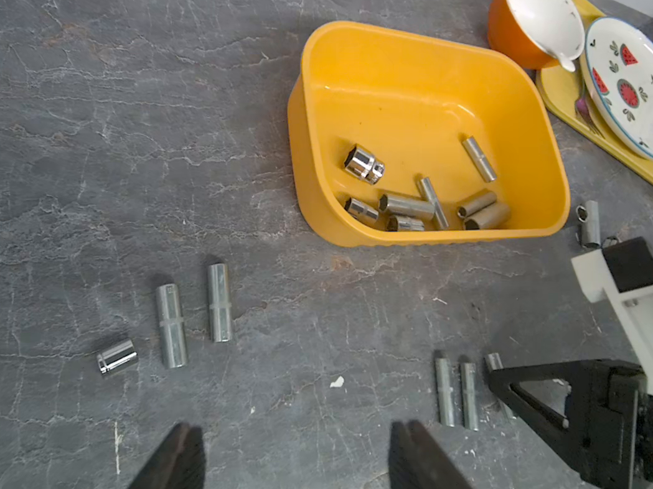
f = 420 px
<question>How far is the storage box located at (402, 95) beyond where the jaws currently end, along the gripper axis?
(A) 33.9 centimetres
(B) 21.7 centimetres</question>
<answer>A</answer>
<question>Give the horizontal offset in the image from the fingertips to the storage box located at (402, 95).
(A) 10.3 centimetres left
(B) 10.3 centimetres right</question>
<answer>B</answer>
